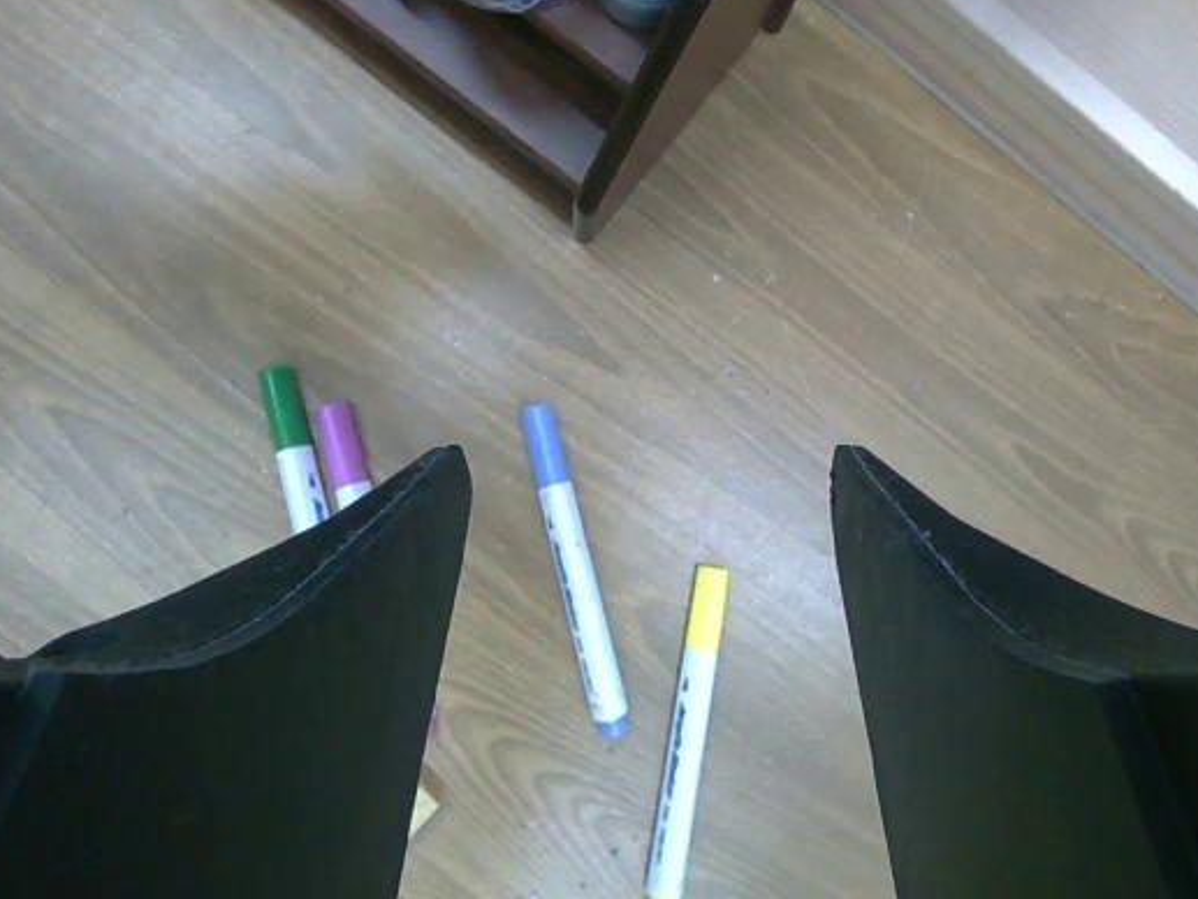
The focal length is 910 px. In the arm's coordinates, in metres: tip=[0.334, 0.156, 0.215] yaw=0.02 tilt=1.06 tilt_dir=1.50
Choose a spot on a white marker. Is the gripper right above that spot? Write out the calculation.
White marker: pixel (710, 587)
Where the gripper would land: (586, 496)
Offset right in the image ≈ 0.046 m
Offset up in the image ≈ -0.034 m
Image right, in the arm's axes = (cos(yaw), sin(yaw)) = (cos(0.02), sin(0.02)) = (1.000, 0.020)
Image up, in the arm's axes = (-sin(yaw), cos(yaw)) = (-0.020, 1.000)
Move = offset right × image right + offset up × image up = 0.046 × (1.000, 0.020) + (-0.034) × (-0.020, 1.000) = (0.047, -0.033) m
New position = tip + move = (0.334, 0.156) + (0.047, -0.033) = (0.381, 0.123) m
Distance to move = √(0.047² + (-0.033)²) = 0.057 m
Lined up (within 0.02 m)? 0.057 ≥ 0.02, so no
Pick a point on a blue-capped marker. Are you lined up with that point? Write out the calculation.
Blue-capped marker: pixel (541, 422)
Where the gripper would land: (586, 496)
Offset right in the image ≈ -0.016 m
Offset up in the image ≈ 0.027 m
Image right, in the arm's axes = (cos(yaw), sin(yaw)) = (cos(0.02), sin(0.02)) = (1.000, 0.020)
Image up, in the arm's axes = (-sin(yaw), cos(yaw)) = (-0.020, 1.000)
Move = offset right × image right + offset up × image up = -0.016 × (1.000, 0.020) + 0.027 × (-0.020, 1.000) = (-0.017, 0.027) m
New position = tip + move = (0.334, 0.156) + (-0.017, 0.027) = (0.317, 0.183) m
Distance to move = √((-0.017)² + 0.027²) = 0.032 m
Lined up (within 0.02 m)? 0.032 ≥ 0.02, so no
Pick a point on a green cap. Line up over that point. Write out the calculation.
Green cap: pixel (276, 378)
Where the gripper would land: (586, 496)
Offset right in the image ≈ -0.111 m
Offset up in the image ≈ 0.042 m
Image right, in the arm's axes = (cos(yaw), sin(yaw)) = (cos(0.02), sin(0.02)) = (1.000, 0.020)
Image up, in the arm's axes = (-sin(yaw), cos(yaw)) = (-0.020, 1.000)
Move = offset right × image right + offset up × image up = -0.111 × (1.000, 0.020) + 0.042 × (-0.020, 1.000) = (-0.112, 0.040) m
New position = tip + move = (0.334, 0.156) + (-0.112, 0.040) = (0.222, 0.196) m
Distance to move = √((-0.112)² + 0.040²) = 0.119 m
Lined up before the move (within 0.02 m)? 0.119 ≥ 0.02, so no
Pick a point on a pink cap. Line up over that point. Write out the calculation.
Pink cap: pixel (344, 457)
Where the gripper would land: (586, 496)
Offset right in the image ≈ -0.087 m
Offset up in the image ≈ 0.014 m
Image right, in the arm's axes = (cos(yaw), sin(yaw)) = (cos(0.02), sin(0.02)) = (1.000, 0.020)
Image up, in the arm's axes = (-sin(yaw), cos(yaw)) = (-0.020, 1.000)
Move = offset right × image right + offset up × image up = -0.087 × (1.000, 0.020) + 0.014 × (-0.020, 1.000) = (-0.087, 0.012) m
New position = tip + move = (0.334, 0.156) + (-0.087, 0.012) = (0.247, 0.168) m
Distance to move = √((-0.087)² + 0.012²) = 0.088 m
Lined up before the move (within 0.02 m)? 0.088 ≥ 0.02, so no
